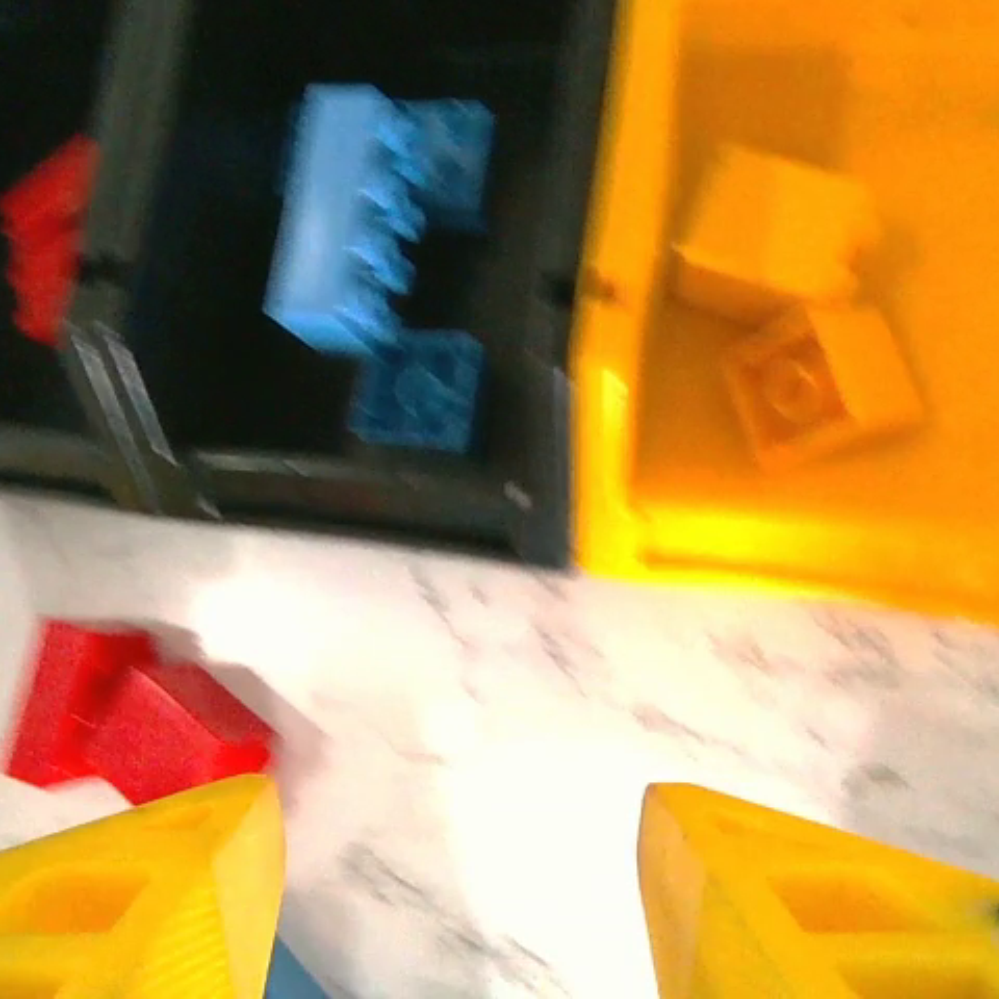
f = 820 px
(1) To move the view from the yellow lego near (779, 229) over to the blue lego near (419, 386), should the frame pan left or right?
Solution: left
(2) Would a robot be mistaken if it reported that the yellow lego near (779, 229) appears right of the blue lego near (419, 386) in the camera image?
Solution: no
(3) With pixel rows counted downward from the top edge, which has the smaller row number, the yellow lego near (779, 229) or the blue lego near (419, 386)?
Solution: the yellow lego
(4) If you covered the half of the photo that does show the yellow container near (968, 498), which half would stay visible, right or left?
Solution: left
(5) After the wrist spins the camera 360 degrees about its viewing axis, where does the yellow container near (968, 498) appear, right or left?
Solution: right
